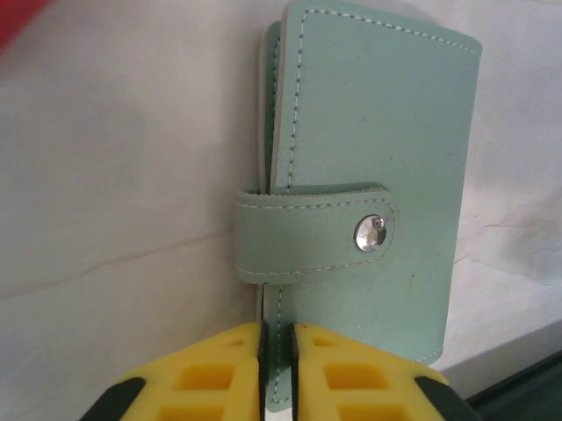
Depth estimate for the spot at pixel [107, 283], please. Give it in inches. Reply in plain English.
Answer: Somewhere near 3.2 in.
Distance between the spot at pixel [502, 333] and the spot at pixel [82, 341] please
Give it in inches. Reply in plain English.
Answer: Looks like 7.7 in.
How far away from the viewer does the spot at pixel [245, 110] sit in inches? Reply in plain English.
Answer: Looks like 3.6 in.
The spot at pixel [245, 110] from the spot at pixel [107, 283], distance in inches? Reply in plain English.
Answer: My estimate is 2.1 in.
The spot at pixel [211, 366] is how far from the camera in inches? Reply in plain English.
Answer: It's roughly 2.7 in from the lens.
